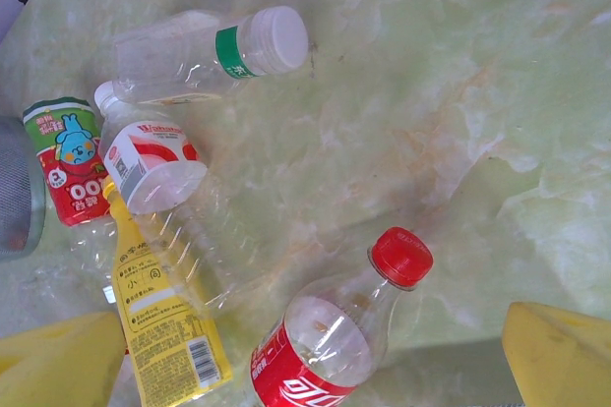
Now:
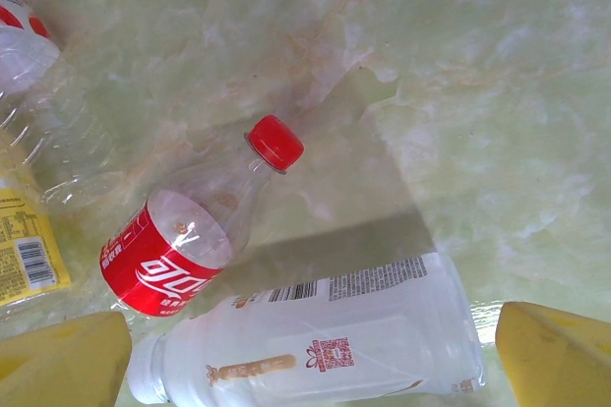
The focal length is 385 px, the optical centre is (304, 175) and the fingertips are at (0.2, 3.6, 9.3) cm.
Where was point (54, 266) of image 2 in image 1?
[218, 362]
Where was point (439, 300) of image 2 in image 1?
out of view
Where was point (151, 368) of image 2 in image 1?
out of view
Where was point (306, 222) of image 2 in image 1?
[448, 328]
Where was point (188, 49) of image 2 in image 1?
[309, 154]
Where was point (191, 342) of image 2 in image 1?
out of view
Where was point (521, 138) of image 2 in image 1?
out of view
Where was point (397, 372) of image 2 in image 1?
out of view
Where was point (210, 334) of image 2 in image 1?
out of view
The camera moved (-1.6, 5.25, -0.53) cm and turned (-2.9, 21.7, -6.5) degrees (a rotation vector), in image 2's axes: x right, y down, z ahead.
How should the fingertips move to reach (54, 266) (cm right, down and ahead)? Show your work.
Same point in image 1: (218, 362)
Lens distortion: small
Without the rotation = (218, 362) rotated by (2.9, -21.7, 6.5) degrees = (21, 349)
Parallax in y = 349 - 266 = 83 px
Pixels from centre = 349 - 175 = 174 px
Depth = (focal length × move down - pixels from centre × move ahead) / parallax = (385 × 5.25 - 174 × (-0.53)) / 83 = (2021.25 - (-92.22)) / 83 = 2113.47 / 83 = 25.5 cm
Right of the camera ≈ -16.9 cm
Down from the camera ≈ 6.1 cm
Offset = (right, down, depth) - fingertips = (-16.9, 6.1, 25.5) - (0.2, 3.6, 9.3) = (-17.1, 2.5, 16.2) cm
Between the fingers? no
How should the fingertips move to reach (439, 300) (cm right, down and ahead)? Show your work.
Same point in image 1: out of view, so can't triangulate
Depth by eye ≈ 17.8 cm
Right of the camera = (x - centre x) × depth / focal length = (439 - 304) × 17.8 / 385 = 6.2 cm
Down from the camera = (y - centre y) × depth / focal length = (300 - 175) × 17.8 / 385 = 5.8 cm
Offset = (right, down, depth) - fingertips = (6.2, 5.8, 17.8) - (0.2, 3.6, 9.3) = (6.0, 2.2, 8.5) cm
Between the fingers? no
